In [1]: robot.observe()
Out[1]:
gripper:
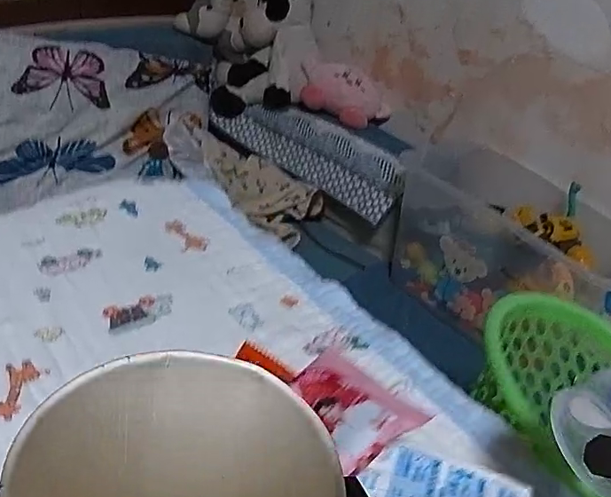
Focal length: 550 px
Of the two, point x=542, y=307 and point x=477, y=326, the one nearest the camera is point x=542, y=307.
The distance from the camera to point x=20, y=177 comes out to 96.1 cm.
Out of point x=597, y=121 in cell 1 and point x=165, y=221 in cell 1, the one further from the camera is point x=597, y=121 in cell 1.
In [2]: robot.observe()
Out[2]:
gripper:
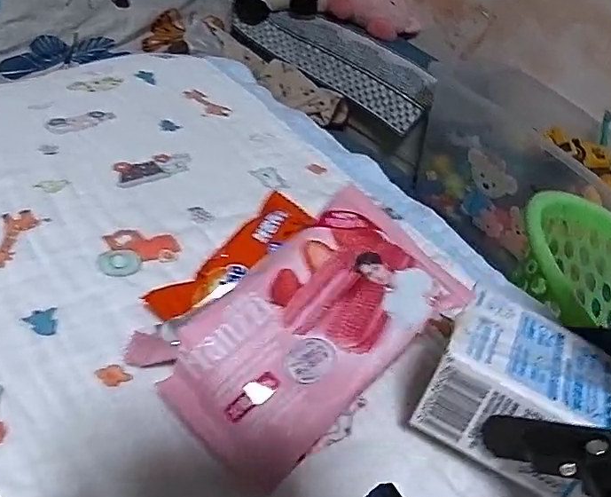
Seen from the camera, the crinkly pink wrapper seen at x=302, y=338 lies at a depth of 20.1 cm.
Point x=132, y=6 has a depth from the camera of 102.1 cm.
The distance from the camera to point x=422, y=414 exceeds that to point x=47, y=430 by 2.9 cm.
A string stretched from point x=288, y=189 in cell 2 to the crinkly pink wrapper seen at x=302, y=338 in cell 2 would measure 17.1 cm.
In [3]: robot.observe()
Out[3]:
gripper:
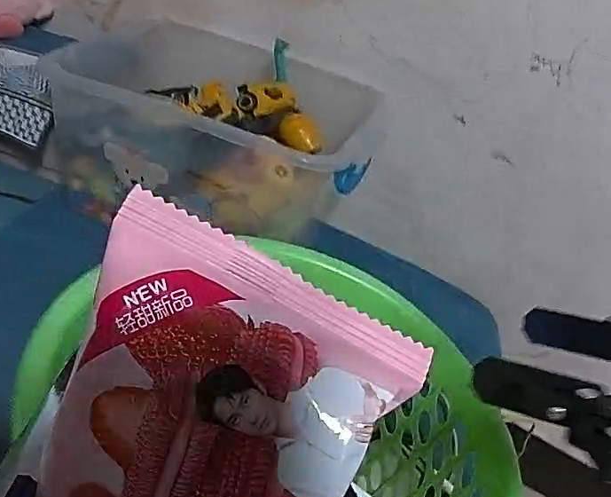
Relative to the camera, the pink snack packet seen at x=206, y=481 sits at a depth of 9.6 cm.
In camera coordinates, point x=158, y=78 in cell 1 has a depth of 118.4 cm.
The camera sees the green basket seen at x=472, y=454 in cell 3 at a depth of 29.9 cm.
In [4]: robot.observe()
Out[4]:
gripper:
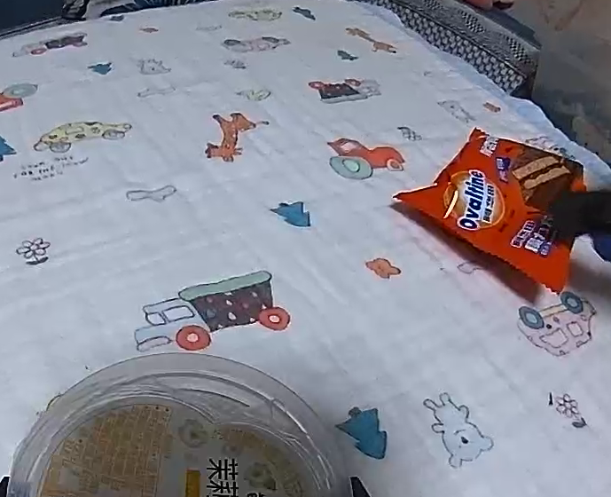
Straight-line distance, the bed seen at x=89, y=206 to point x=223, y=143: 8.1 cm.
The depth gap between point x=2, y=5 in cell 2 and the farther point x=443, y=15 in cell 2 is 27.8 cm.
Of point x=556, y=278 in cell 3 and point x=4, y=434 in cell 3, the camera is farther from point x=556, y=278 in cell 3.
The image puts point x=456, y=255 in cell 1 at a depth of 92.3 cm.
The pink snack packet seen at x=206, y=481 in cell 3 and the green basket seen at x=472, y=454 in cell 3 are 24.7 cm apart.
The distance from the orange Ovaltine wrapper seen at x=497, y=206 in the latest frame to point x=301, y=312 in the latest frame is 11.3 cm.
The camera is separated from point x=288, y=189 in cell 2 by 35.6 cm.
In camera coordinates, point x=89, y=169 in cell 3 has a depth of 73.3 cm.
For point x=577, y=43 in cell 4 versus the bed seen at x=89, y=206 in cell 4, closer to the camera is the bed seen at x=89, y=206 in cell 4.
